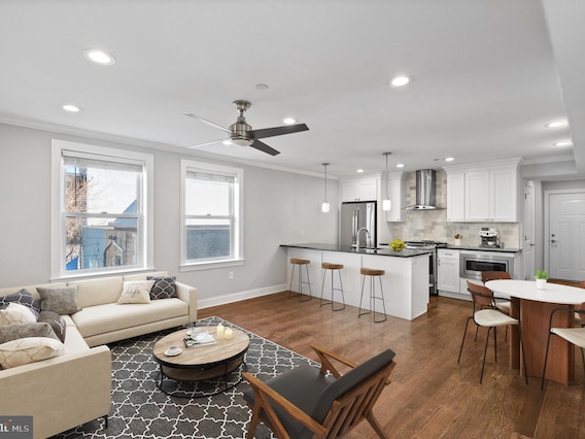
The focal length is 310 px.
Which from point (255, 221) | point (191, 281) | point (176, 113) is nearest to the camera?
point (176, 113)

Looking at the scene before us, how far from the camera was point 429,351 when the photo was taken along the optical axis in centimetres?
349

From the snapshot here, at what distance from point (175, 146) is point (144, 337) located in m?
2.76

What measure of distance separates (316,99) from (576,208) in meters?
7.53

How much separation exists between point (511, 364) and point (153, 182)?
4929 millimetres

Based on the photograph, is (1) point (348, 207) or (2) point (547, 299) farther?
(1) point (348, 207)

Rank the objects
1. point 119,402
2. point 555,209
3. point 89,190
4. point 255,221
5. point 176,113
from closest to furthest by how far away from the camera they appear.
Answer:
1. point 119,402
2. point 176,113
3. point 89,190
4. point 255,221
5. point 555,209

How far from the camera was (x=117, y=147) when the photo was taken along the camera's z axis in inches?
171

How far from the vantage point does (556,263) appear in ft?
24.2

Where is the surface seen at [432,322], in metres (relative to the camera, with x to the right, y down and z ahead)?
(2.03, 1.49, 4.54)

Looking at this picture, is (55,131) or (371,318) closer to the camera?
(55,131)

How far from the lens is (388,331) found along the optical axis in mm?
4161

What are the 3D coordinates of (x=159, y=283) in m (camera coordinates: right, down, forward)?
(-1.79, 0.86, 4.17)

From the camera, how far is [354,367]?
1.73m

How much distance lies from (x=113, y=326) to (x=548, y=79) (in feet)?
15.5

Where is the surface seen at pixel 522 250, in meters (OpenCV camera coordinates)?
(4.23, 0.58, 5.74)

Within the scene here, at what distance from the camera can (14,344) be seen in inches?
78.4

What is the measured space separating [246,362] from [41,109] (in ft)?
11.1

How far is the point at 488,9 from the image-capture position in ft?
5.46

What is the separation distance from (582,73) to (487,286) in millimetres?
2093

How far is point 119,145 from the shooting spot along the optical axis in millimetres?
4363

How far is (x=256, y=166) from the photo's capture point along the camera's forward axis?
5.98m

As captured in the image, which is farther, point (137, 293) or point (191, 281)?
point (191, 281)
